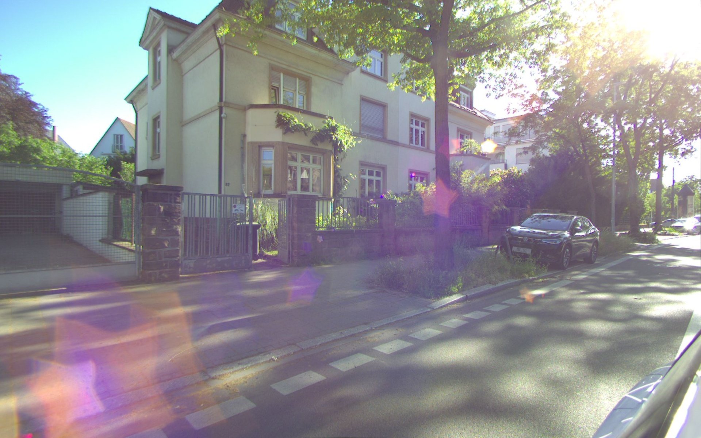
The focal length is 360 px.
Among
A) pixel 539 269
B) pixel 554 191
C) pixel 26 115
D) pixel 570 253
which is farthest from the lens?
pixel 26 115

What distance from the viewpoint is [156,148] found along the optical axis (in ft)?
56.9

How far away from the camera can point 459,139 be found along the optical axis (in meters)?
24.6

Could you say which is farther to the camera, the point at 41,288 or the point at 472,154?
the point at 472,154

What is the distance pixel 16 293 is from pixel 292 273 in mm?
4633

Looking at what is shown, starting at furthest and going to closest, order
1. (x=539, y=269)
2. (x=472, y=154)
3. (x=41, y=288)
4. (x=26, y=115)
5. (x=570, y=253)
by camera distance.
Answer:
(x=26, y=115) > (x=472, y=154) > (x=570, y=253) > (x=539, y=269) > (x=41, y=288)

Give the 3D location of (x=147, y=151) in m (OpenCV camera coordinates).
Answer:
(-9.80, -3.02, 17.88)

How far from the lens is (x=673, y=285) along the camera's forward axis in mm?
8050

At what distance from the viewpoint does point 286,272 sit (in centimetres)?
814

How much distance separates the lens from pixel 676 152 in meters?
32.8

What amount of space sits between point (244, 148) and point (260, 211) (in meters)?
2.93

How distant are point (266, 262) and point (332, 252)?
1.81m

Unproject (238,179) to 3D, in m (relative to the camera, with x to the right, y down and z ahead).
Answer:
(-3.98, -1.26, 13.49)

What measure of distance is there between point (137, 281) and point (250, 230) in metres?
2.55

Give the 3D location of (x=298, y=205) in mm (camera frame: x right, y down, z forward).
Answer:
(-1216, -238, 9264)

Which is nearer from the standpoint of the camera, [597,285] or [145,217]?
[145,217]

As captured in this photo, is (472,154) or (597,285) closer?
(597,285)

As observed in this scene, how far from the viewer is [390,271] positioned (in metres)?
7.70

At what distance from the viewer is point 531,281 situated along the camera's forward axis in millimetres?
8576

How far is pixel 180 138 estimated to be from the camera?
16.2m

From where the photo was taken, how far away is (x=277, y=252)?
1056 cm

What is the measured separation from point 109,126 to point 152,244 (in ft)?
187

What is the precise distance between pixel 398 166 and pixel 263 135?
881 cm
